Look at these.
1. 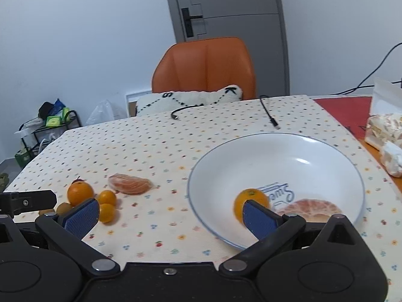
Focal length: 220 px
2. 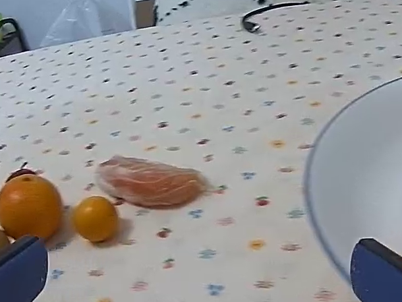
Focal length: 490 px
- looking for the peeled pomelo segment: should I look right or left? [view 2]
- left
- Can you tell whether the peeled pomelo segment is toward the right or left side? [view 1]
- left
